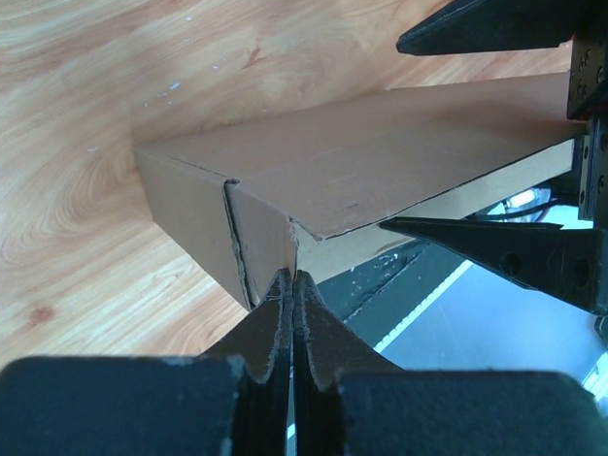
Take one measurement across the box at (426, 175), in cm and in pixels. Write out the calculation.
Physical size ≈ 23.0 cm
Edge pixels: (168, 233), (572, 143)
Size in pixels = sqrt((572 - 168)^2 + (233 - 143)^2) = 414 px
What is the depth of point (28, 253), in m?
0.295
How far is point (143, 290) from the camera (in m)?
0.338
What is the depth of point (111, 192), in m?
0.316
